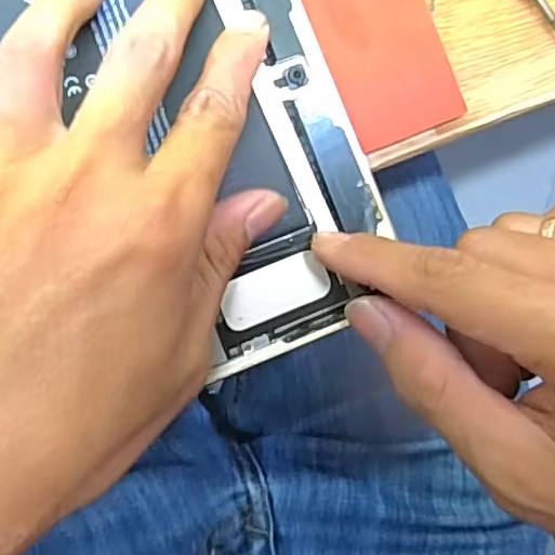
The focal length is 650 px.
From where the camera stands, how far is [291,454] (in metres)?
0.41

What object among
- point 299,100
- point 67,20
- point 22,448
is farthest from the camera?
point 299,100

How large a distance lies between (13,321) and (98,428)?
3.2 cm

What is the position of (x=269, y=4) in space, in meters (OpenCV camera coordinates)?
(-0.002, -0.093, 0.209)

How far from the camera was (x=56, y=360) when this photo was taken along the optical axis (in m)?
0.15

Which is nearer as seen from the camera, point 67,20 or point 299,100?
point 67,20

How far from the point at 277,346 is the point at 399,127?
3.37 inches

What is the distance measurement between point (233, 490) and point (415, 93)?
24.4 centimetres

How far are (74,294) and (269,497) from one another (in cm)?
25.6

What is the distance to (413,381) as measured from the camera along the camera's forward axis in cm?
19.5

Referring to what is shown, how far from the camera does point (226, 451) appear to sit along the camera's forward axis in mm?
396

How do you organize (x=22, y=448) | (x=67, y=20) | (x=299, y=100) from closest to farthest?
1. (x=22, y=448)
2. (x=67, y=20)
3. (x=299, y=100)

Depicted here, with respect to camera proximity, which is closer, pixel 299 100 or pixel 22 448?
pixel 22 448

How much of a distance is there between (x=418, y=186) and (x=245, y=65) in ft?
0.91

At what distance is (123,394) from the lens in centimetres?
16.0

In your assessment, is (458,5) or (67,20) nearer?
(67,20)

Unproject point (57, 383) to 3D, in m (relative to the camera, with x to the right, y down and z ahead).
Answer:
(-0.051, 0.023, 0.152)

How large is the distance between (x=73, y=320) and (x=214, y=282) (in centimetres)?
5.0

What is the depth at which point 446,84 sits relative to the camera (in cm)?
22.7

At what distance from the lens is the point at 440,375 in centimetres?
19.2

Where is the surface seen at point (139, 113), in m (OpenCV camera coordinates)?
(-0.037, -0.044, 0.166)

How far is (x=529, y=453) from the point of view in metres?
0.18

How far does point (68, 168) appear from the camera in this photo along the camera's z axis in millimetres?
156
